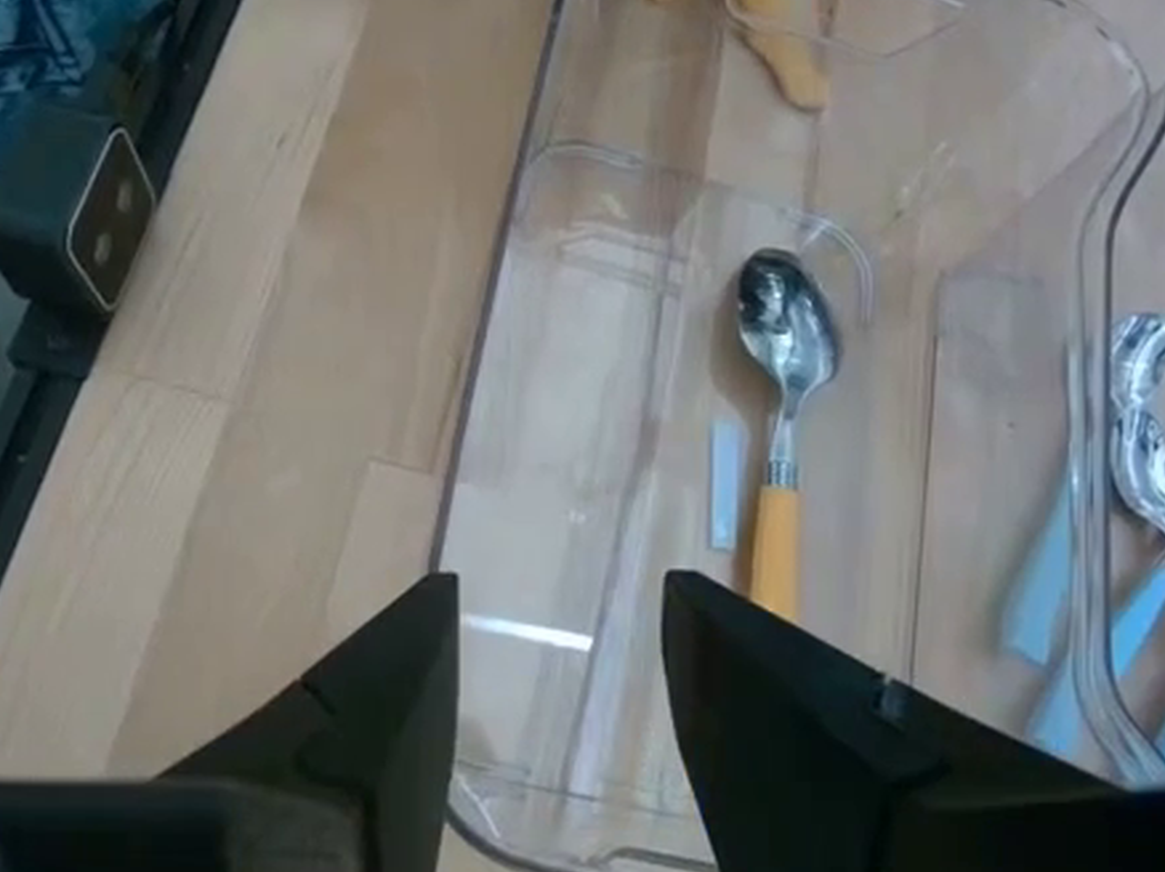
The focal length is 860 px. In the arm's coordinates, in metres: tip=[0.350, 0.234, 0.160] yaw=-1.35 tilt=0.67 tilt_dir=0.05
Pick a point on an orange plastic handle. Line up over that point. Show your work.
Orange plastic handle: pixel (775, 562)
Where the gripper would land: (439, 673)
Offset right in the image ≈ 0.108 m
Offset up in the image ≈ 0.036 m
Image right, in the arm's axes = (cos(yaw), sin(yaw)) = (cos(-1.35), sin(-1.35)) = (0.219, -0.976)
Image up, in the arm's axes = (-sin(yaw), cos(yaw)) = (0.976, 0.219)
Move = offset right * image right + offset up * image up = 0.108 * (0.219, -0.976) + 0.036 * (0.976, 0.219) = (0.059, -0.098) m
Target = tip + move = (0.350, 0.234) + (0.059, -0.098) = (0.409, 0.136) m
Distance to move = sqrt(0.059^2 + (-0.098)^2) = 0.114 m
Lined up before moving (within 0.02 m)? 0.114 >= 0.02, so no
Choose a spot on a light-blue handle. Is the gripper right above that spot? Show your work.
Light-blue handle: pixel (1051, 727)
Where the gripper would land: (439, 673)
Offset right in the image ≈ 0.207 m
Offset up in the image ≈ -0.015 m
Image right, in the arm's axes = (cos(yaw), sin(yaw)) = (cos(-1.35), sin(-1.35)) = (0.219, -0.976)
Image up, in the arm's axes = (-sin(yaw), cos(yaw)) = (0.976, 0.219)
Move = offset right * image right + offset up * image up = 0.207 * (0.219, -0.976) + (-0.015) * (0.976, 0.219) = (0.031, -0.205) m
Target = tip + move = (0.350, 0.234) + (0.031, -0.205) = (0.381, 0.029) m
Distance to move = sqrt(0.031^2 + (-0.205)^2) = 0.207 m
Lined up (within 0.02 m)? 0.207 >= 0.02, so no
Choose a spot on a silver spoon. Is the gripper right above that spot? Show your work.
Silver spoon: pixel (785, 330)
Where the gripper would land: (439, 673)
Offset right in the image ≈ 0.120 m
Offset up in the image ≈ 0.119 m
Image right, in the arm's axes = (cos(yaw), sin(yaw)) = (cos(-1.35), sin(-1.35)) = (0.219, -0.976)
Image up, in the arm's axes = (-sin(yaw), cos(yaw)) = (0.976, 0.219)
Move = offset right * image right + offset up * image up = 0.120 * (0.219, -0.976) + 0.119 * (0.976, 0.219) = (0.142, -0.091) m
Target = tip + move = (0.350, 0.234) + (0.142, -0.091) = (0.492, 0.143) m
Distance to move = sqrt(0.142^2 + (-0.091)^2) = 0.169 m
Lined up (within 0.02 m)? 0.169 >= 0.02, so no
